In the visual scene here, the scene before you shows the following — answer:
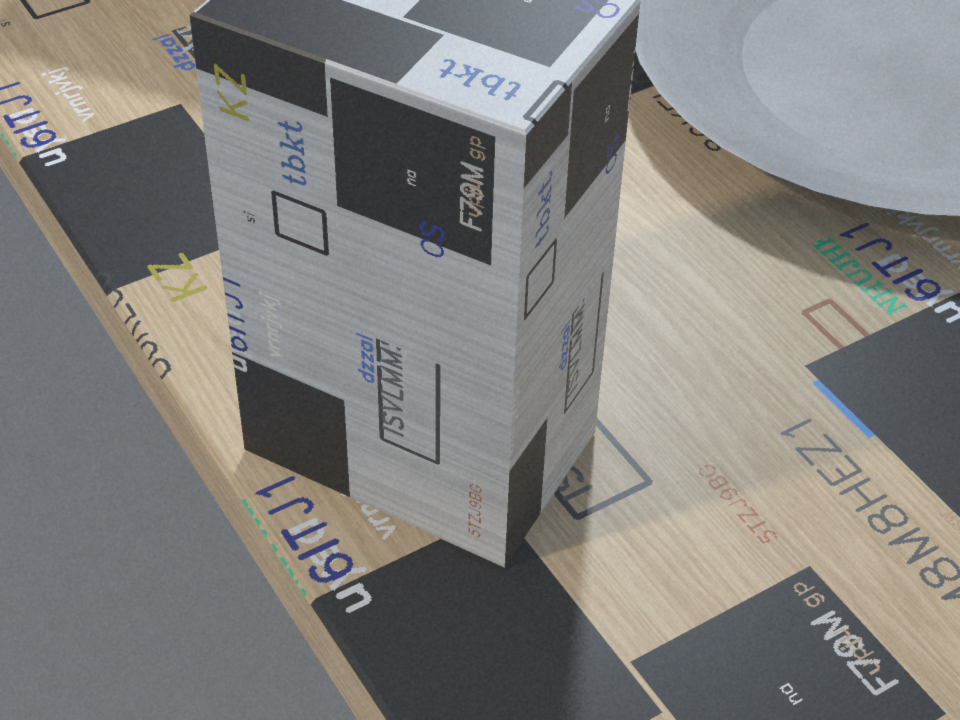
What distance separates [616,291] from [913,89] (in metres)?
0.172

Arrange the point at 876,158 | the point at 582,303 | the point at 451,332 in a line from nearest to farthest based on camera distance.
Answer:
the point at 451,332
the point at 582,303
the point at 876,158

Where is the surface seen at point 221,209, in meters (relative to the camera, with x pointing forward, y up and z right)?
(0.462, 0.042, -0.072)

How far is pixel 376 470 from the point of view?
50.8 centimetres

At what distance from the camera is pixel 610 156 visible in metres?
0.451

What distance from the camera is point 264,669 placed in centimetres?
135.4

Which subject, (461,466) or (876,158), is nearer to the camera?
(461,466)

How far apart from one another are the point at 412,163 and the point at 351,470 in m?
0.134

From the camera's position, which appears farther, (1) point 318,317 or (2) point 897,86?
(2) point 897,86

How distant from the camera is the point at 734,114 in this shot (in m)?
0.647

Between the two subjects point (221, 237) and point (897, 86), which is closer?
point (221, 237)

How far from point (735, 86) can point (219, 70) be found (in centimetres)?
29.7

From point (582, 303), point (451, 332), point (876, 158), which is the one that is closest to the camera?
point (451, 332)

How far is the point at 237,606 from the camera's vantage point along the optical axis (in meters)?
1.396

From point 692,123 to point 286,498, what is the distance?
8.58 inches

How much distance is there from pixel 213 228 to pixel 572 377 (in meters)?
0.179

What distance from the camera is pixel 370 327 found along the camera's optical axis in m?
0.464

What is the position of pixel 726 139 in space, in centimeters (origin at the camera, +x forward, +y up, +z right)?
(62.1, 8.2, 9.2)

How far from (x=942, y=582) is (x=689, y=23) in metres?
0.279

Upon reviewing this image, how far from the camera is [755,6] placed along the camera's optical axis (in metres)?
0.709

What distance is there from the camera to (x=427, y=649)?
48.8cm

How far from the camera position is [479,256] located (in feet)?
1.385

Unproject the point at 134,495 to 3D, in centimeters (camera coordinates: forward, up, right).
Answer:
(147.7, -12.0, -30.6)
